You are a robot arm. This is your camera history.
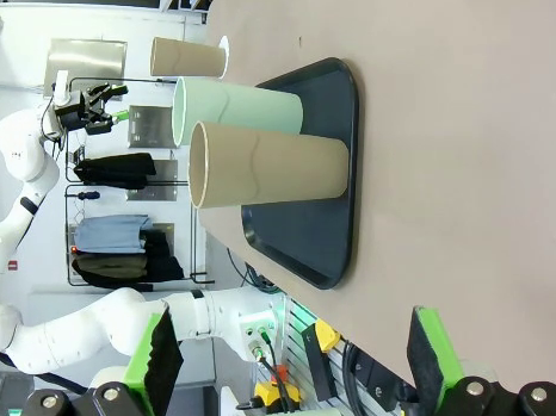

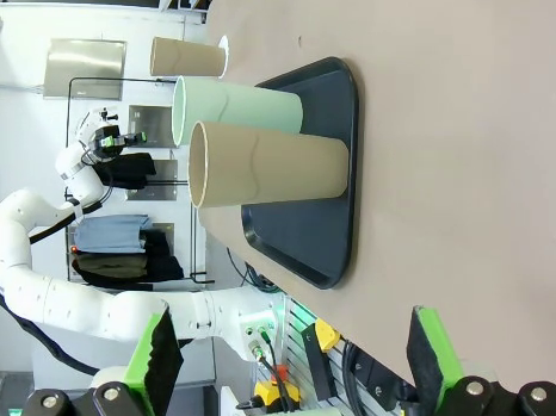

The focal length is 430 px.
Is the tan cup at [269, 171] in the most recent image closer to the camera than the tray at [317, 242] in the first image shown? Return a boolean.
true

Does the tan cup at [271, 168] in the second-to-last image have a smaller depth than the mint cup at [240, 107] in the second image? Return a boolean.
true

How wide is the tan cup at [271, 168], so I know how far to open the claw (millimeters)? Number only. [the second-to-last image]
70

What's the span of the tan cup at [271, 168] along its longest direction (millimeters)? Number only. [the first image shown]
168

